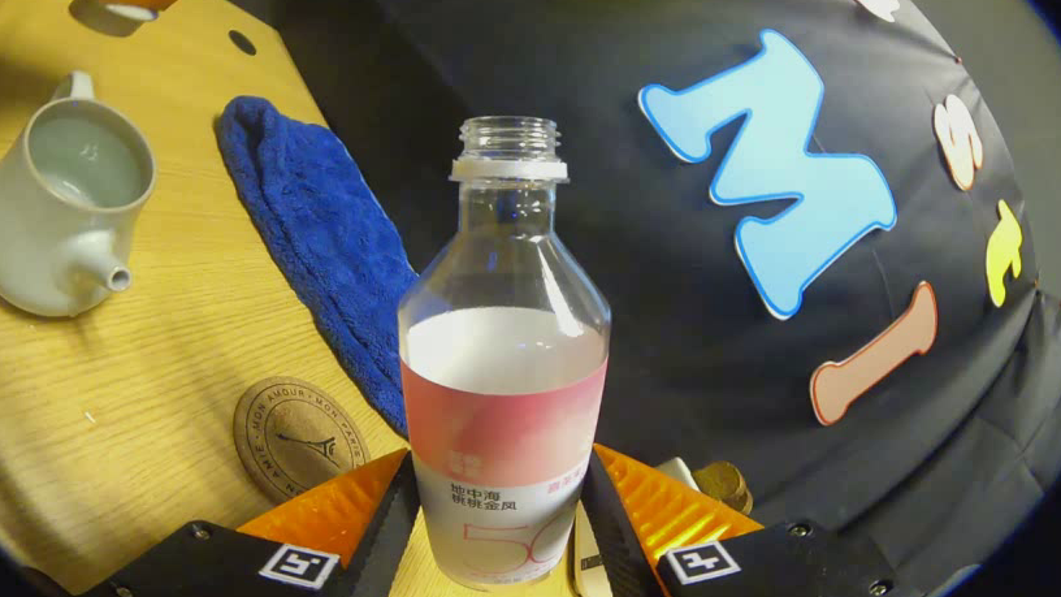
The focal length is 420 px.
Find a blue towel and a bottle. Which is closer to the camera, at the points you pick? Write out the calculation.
Blue towel: pixel (306, 195), depth ≈ 30.7 cm
Bottle: pixel (502, 312), depth ≈ 9.4 cm
Compare the depths: 9.4 < 30.7
Closer to the camera: bottle
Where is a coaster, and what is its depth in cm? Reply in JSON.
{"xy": [301, 446], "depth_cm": 17.5}
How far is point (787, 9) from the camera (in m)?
0.40
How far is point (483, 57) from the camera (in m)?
0.47
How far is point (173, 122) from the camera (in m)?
0.24
